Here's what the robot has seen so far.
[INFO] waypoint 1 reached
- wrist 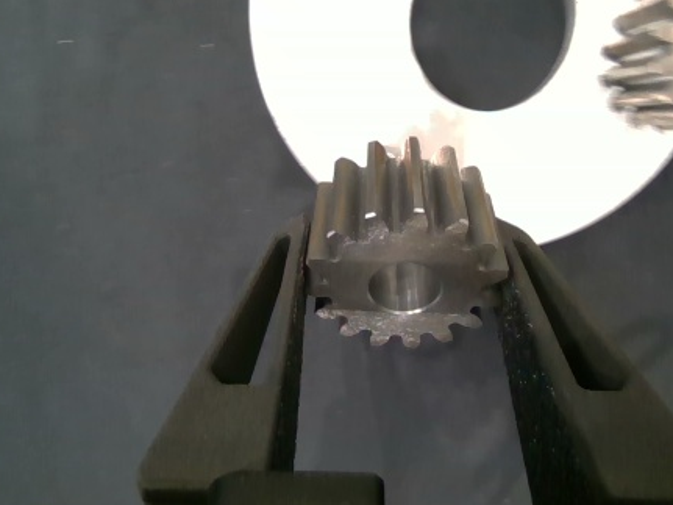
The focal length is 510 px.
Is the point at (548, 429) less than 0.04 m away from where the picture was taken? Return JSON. {"result": false}
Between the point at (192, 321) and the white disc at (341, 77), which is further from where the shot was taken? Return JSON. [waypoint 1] {"result": "point at (192, 321)"}
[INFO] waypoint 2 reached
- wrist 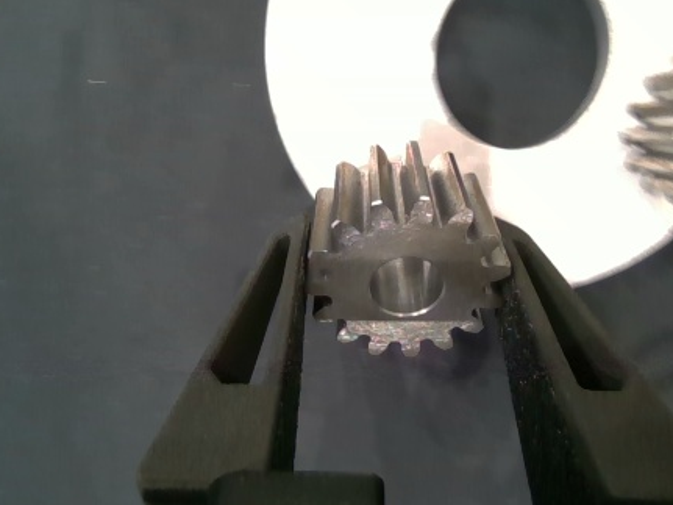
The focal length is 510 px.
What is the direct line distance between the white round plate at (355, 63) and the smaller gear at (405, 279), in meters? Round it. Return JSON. {"result_m": 0.07}
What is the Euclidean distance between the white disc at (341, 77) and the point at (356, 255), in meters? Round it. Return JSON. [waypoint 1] {"result_m": 0.07}
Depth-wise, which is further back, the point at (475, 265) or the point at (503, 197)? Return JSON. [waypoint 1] {"result": "point at (503, 197)"}
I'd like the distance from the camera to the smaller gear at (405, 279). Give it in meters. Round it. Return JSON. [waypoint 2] {"result_m": 0.11}
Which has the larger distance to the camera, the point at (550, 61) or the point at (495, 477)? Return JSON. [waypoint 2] {"result": "point at (495, 477)"}
